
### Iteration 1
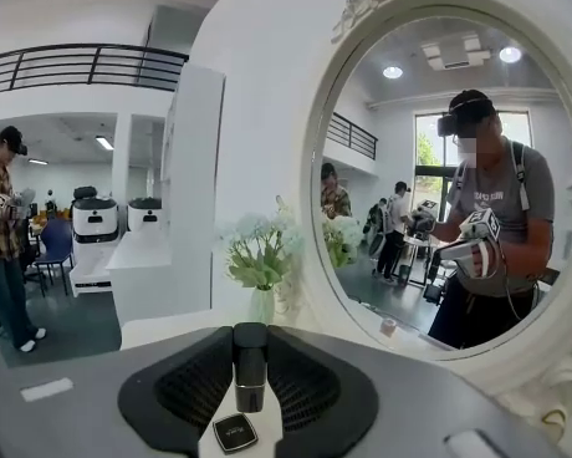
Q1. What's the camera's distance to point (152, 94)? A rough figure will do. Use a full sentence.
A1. The distance from the camera to point (152, 94) is 220 centimetres.

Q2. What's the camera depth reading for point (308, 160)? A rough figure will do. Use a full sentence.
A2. Measured from the camera, point (308, 160) is 41 centimetres away.

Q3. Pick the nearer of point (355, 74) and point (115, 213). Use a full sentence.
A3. Looking at point (355, 74) and point (115, 213), the camera sits closer to point (355, 74).


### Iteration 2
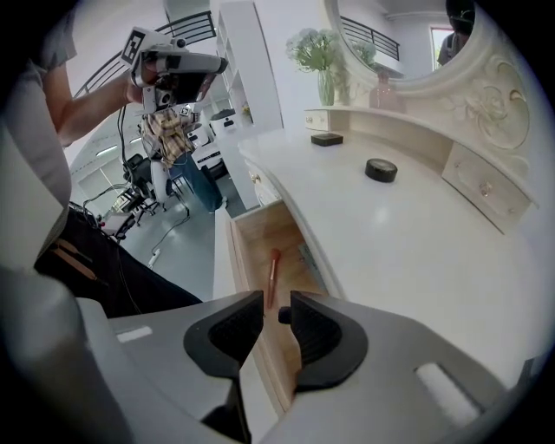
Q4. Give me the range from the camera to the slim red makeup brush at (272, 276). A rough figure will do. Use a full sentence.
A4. The estimated depth of the slim red makeup brush at (272, 276) from the camera is 25 centimetres.

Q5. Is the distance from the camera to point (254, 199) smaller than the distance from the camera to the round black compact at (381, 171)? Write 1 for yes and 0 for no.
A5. 0

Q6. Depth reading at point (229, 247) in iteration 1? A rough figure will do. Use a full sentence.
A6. Looking through the camera, point (229, 247) in iteration 1 is about 34 centimetres away.

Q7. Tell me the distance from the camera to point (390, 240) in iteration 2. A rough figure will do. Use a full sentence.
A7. Seen from the camera, point (390, 240) in iteration 2 lies at a depth of 10 centimetres.

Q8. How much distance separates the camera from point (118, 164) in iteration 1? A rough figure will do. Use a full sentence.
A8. The distance between the lens and point (118, 164) in iteration 1 is 208 centimetres.

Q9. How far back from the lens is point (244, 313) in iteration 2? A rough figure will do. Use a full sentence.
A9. The camera's distance to point (244, 313) in iteration 2 comes out to 8 centimetres.

